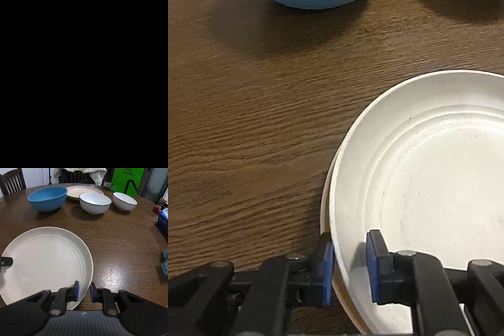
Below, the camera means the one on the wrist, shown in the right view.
The camera sees the top plate at pixel (484, 198) at a depth of 20 centimeters.
From the lens, pixel (274, 63) is about 27 centimeters away.
The camera is separated from pixel (419, 48) by 28 centimeters.
